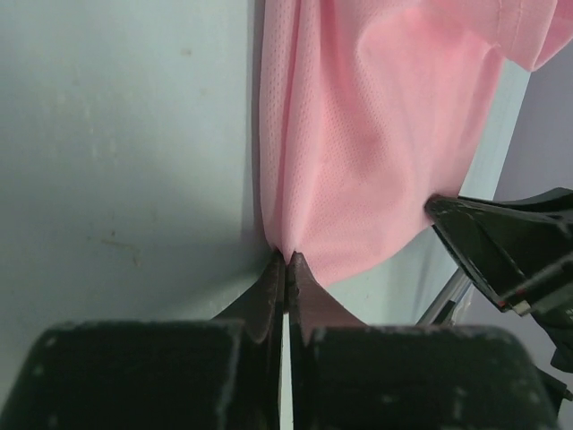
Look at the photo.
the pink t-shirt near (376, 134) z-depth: 15.3 cm
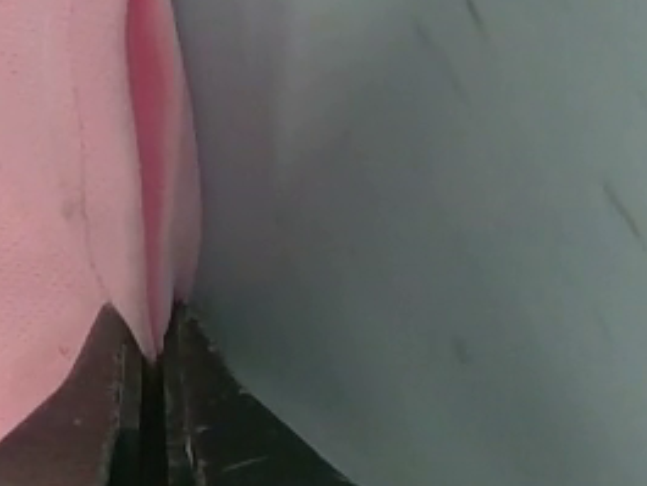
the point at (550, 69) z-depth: 11.6 cm
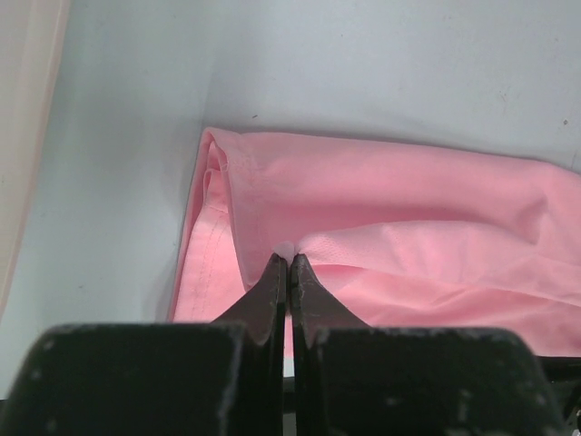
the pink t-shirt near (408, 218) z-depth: 27.0 cm
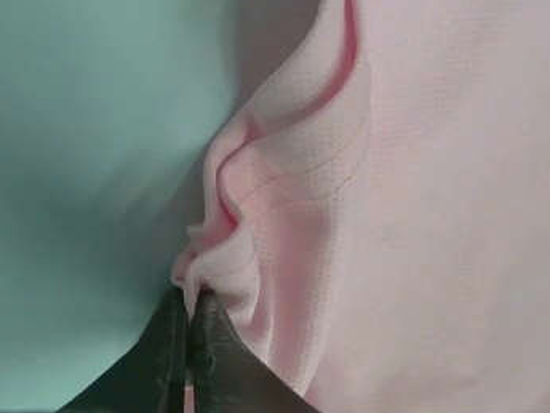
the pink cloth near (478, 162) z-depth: 19.1 cm
